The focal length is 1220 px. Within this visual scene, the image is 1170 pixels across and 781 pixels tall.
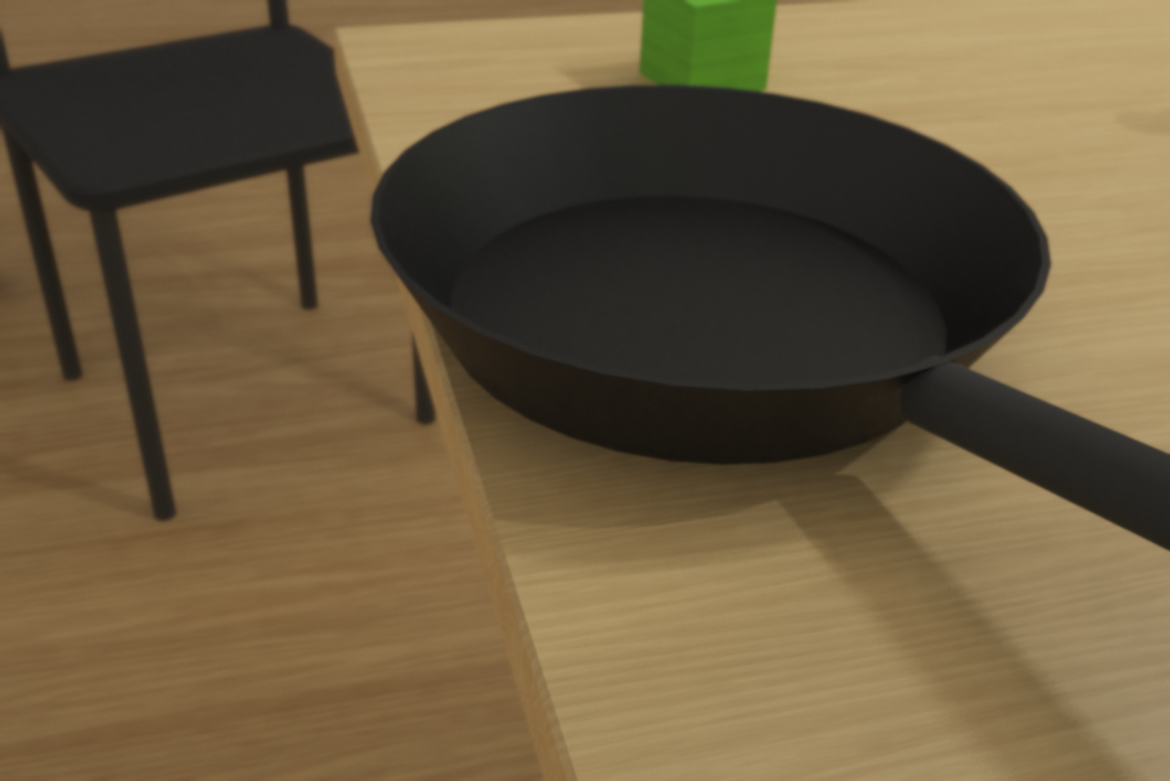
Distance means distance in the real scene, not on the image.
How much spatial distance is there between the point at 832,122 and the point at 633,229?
98mm

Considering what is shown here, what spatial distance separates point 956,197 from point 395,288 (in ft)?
5.400

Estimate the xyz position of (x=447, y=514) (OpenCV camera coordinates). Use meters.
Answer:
(-0.178, 0.160, 1.581)

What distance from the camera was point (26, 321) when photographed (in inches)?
76.12

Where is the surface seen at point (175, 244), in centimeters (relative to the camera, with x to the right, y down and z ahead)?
(-72.1, -25.7, 216.0)

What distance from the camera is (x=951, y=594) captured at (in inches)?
13.50

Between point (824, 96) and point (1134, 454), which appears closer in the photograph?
point (1134, 454)

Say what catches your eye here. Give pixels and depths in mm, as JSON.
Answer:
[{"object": "pan", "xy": [740, 283], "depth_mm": 478}]

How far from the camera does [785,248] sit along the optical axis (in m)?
0.504

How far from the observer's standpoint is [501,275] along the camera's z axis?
0.477m

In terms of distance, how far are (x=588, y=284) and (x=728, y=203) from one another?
0.098m

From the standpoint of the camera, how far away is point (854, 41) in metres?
0.739

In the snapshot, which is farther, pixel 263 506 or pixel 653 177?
pixel 263 506

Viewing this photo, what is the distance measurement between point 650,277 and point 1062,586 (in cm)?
19.9

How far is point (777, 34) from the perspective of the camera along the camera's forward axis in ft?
2.445

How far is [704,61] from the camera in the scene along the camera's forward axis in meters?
0.637

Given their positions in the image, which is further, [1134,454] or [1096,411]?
[1096,411]

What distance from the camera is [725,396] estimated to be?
0.347m
